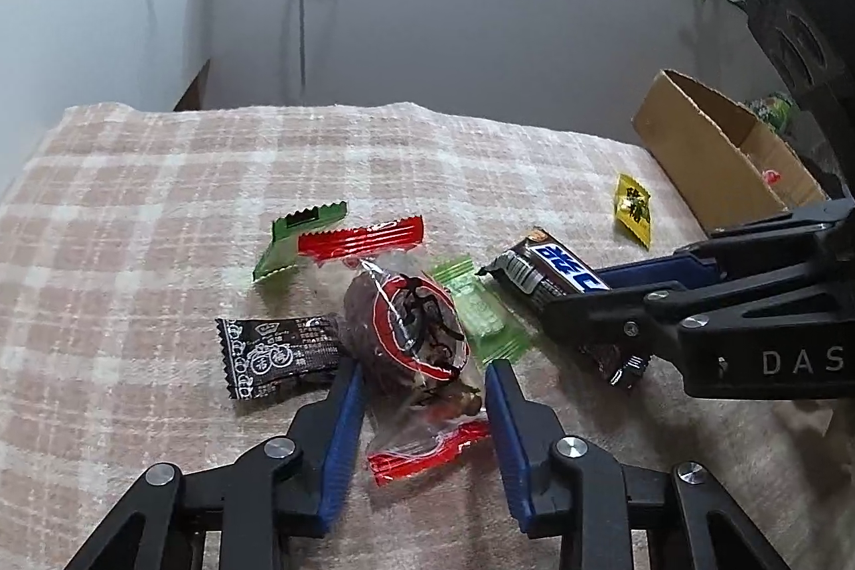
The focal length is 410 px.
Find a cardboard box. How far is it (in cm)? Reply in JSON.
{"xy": [715, 152], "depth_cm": 20.8}
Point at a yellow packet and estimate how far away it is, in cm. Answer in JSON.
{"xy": [630, 200], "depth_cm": 21.3}
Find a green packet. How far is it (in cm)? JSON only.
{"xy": [494, 332], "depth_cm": 14.5}
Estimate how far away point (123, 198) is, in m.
0.148
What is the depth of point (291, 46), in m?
0.529
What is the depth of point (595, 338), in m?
0.129
